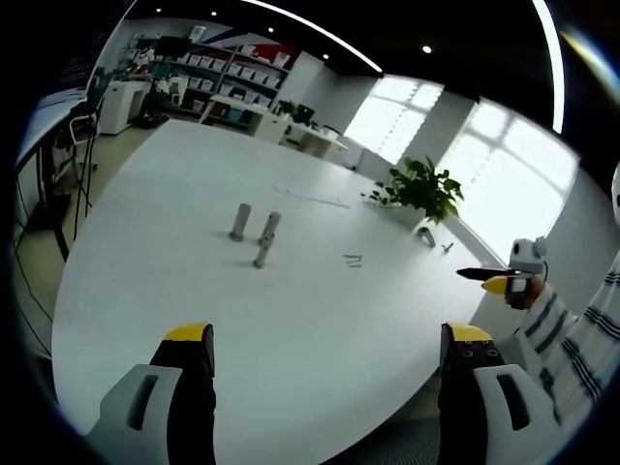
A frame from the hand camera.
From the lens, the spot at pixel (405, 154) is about 2.85 m away.
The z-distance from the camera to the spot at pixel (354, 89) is 4.04 m.
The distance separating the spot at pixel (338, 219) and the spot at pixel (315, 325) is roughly 0.38 m.
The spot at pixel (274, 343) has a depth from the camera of 0.22 m.
